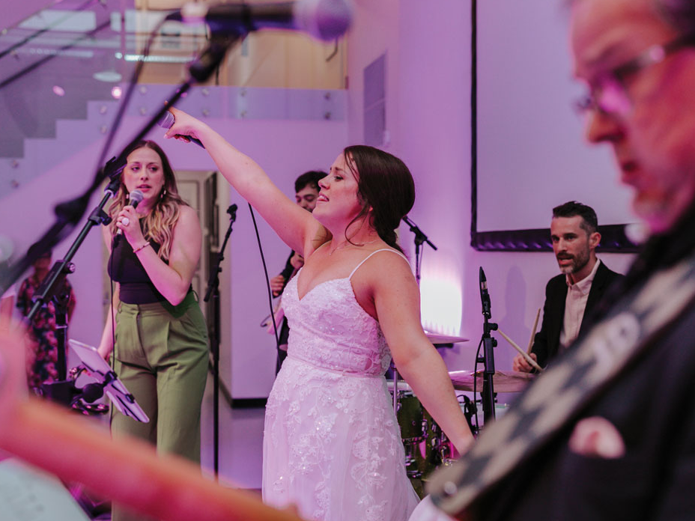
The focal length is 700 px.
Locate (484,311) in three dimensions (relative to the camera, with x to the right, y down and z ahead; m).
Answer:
(0.49, 0.19, 2.55)

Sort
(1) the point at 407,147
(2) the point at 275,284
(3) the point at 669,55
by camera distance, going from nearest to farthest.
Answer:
(3) the point at 669,55 → (2) the point at 275,284 → (1) the point at 407,147

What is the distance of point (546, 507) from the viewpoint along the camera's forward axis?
54 centimetres

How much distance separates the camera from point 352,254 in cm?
215

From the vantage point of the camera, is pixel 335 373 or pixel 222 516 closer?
pixel 222 516

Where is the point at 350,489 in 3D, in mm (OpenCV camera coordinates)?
(9, 664, 2037)

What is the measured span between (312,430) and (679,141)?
170 centimetres

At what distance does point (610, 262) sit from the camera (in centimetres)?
321

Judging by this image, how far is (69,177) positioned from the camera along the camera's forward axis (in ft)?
20.8

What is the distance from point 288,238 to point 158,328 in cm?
82

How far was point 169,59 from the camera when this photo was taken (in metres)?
5.60

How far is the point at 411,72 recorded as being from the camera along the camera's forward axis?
584 cm

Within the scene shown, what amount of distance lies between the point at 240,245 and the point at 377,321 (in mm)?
4621

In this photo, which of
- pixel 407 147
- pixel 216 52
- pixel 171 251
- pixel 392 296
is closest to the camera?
pixel 216 52

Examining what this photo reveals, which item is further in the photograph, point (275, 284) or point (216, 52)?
point (275, 284)

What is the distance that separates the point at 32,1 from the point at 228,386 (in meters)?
4.78

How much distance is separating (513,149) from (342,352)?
95.5 inches

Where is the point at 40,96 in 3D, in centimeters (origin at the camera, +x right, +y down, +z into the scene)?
(-272, -145, 614)

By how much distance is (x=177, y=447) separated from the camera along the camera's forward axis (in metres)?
2.88

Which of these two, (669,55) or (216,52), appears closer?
(669,55)

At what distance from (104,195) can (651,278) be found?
2.13 metres

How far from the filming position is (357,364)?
6.93 feet

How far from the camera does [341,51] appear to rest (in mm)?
7321
